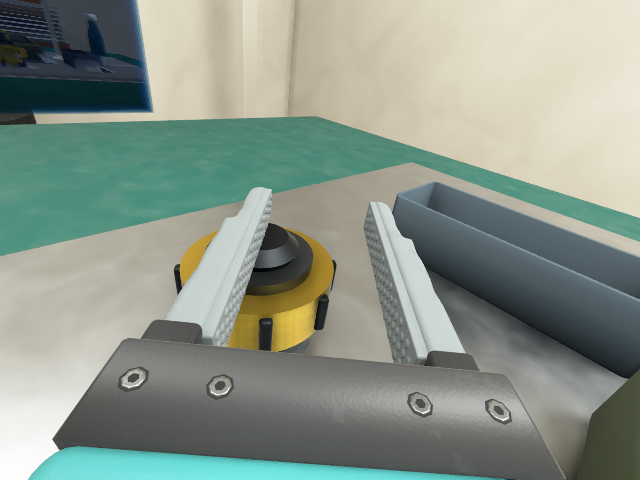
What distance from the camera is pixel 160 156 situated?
46.5 centimetres

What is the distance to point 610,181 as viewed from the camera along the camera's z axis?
1.048 m

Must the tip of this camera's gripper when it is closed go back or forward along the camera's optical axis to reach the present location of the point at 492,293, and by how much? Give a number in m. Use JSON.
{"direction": "forward", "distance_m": 0.072}

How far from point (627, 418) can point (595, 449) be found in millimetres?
22

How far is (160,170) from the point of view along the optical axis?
418mm

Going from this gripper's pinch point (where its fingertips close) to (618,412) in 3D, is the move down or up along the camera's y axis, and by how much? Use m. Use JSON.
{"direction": "down", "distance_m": 0.094}

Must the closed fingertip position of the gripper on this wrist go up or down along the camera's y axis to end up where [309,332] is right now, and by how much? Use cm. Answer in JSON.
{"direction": "down", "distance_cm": 6.5}

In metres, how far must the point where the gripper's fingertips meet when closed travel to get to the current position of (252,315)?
0.069

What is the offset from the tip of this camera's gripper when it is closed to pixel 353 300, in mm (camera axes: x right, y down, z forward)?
(25, 63, 59)

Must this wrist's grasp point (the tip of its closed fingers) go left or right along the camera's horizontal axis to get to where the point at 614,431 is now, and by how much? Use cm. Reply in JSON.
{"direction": "right", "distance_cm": 12.6}

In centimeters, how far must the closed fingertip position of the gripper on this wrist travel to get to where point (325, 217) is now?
17.0

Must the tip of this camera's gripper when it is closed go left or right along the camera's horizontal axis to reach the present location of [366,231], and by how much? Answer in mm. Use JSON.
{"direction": "right", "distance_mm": 25}

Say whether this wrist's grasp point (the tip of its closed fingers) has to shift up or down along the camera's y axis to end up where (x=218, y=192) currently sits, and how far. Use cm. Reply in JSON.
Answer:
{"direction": "up", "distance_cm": 4.3}

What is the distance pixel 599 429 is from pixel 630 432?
0.031 m

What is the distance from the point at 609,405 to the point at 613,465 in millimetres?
45

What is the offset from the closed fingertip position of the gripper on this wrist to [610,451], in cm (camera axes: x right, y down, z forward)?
(11.8, 10.3, -4.5)

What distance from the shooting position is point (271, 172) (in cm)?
46.7

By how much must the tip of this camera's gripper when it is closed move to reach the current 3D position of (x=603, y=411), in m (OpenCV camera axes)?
(0.141, 0.102, -0.018)

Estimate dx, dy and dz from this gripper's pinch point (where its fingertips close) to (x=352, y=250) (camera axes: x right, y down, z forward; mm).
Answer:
(31, 27, 118)

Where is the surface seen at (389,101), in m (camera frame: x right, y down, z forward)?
(0.356, -0.710, 1.549)
